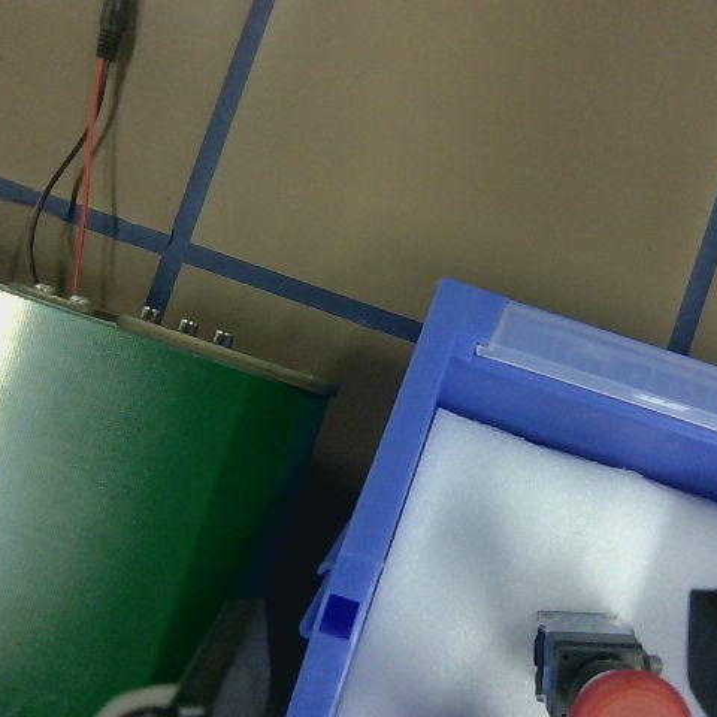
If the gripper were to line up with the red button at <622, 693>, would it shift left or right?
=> right
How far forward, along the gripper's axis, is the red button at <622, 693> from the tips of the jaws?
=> approx. 4.7 centimeters
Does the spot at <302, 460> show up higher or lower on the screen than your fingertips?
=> higher
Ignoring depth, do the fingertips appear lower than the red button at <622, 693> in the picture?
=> no
